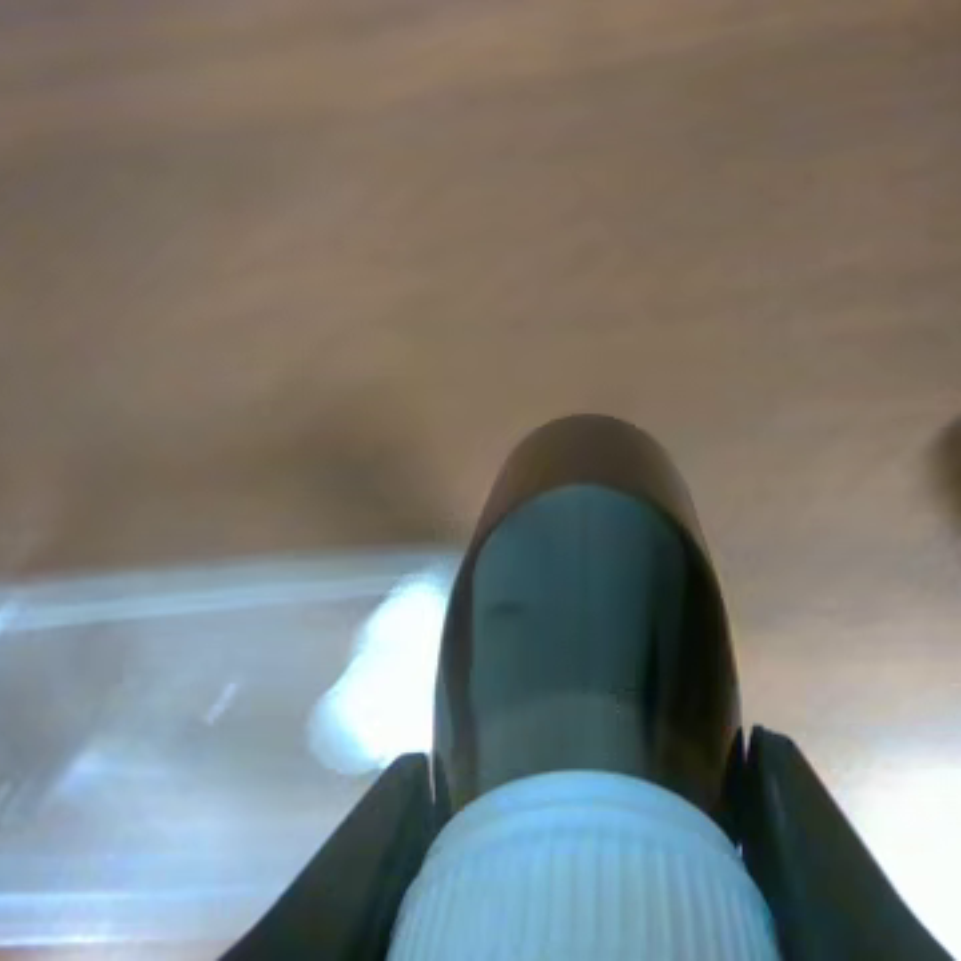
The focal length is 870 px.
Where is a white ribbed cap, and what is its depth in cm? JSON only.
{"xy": [583, 868], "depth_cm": 6.7}
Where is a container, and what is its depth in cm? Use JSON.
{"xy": [65, 759], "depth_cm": 45.3}
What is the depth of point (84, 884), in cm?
45.2
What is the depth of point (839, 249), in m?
0.405
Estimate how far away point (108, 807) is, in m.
0.450
